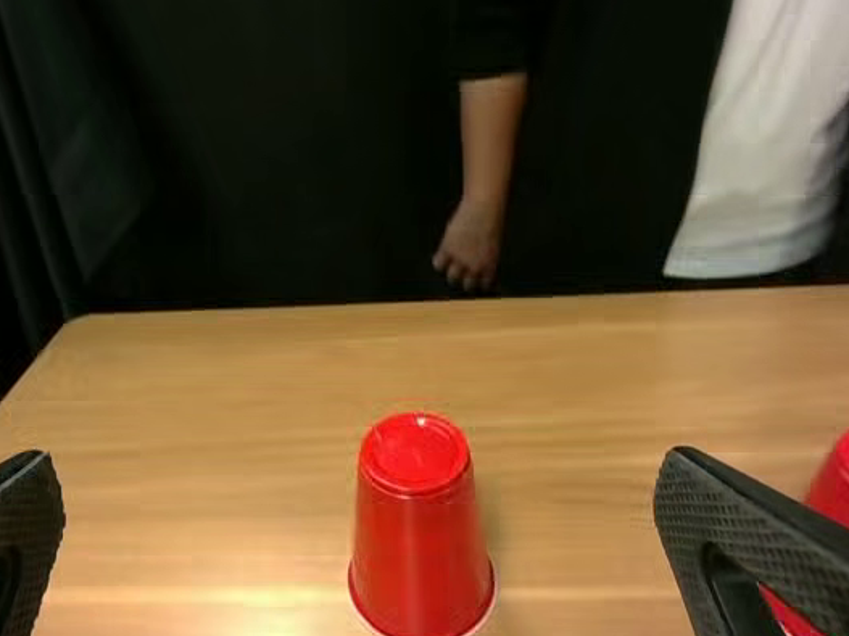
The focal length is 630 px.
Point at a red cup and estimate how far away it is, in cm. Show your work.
Pixel: (422, 590)
Edge pixels: (355, 543), (478, 519)
Size in the image = √((478 - 355)² + (543 - 519)²) = 125 px
Real size ≈ 7.3 cm
Distance from the camera = focal length × real size / size in the image = 630 × 7.3 / 125 = 36.8 cm
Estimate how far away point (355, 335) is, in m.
0.649
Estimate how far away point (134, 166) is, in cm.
71.0
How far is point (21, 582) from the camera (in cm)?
7.1
